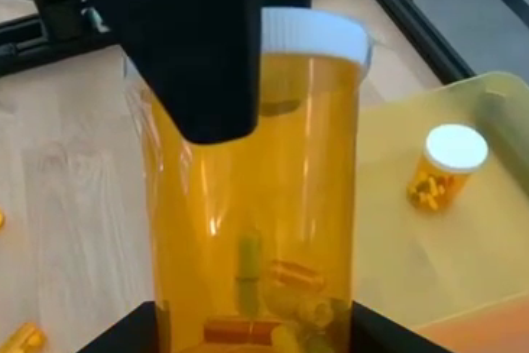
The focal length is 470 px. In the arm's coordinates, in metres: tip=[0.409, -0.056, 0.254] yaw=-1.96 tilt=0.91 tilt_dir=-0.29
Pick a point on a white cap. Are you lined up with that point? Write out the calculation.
White cap: pixel (317, 33)
Where the gripper would land if it went straight down: (245, 317)
Offset right in the image ≈ 0.016 m
Offset up in the image ≈ 0.028 m
Image right, in the arm's axes = (cos(yaw), sin(yaw)) = (cos(-1.96), sin(-1.96)) = (-0.379, -0.925)
Image up, in the arm's axes = (-sin(yaw), cos(yaw)) = (0.925, -0.379)
Move = offset right × image right + offset up × image up = 0.016 × (-0.379, -0.925) + 0.028 × (0.925, -0.379) = (0.020, -0.025) m
Target = tip + move = (0.409, -0.056) + (0.020, -0.025) = (0.429, -0.081) m
Distance to move = √(0.020² + (-0.025)²) = 0.032 m
Lined up (within 0.02 m)? 0.032 ≥ 0.02, so no
